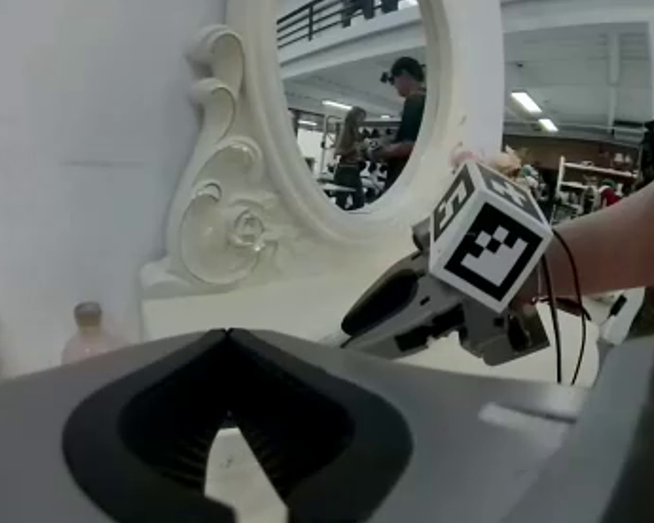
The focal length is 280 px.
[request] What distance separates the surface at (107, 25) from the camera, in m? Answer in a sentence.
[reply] From where the picture was taken, the surface at (107, 25) is about 0.175 meters away.
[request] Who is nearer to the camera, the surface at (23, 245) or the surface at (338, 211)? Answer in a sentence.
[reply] Of the surface at (23, 245) and the surface at (338, 211), the lower depth value goes to the surface at (23, 245).
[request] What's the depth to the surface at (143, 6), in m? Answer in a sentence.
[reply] Judging by eye, the surface at (143, 6) is 0.191 meters from the camera.
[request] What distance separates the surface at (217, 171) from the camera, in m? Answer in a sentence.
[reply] In this image, the depth of the surface at (217, 171) is roughly 0.294 meters.
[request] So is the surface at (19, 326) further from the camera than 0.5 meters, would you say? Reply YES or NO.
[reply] NO.
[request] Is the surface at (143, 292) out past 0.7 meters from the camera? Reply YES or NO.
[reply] NO.
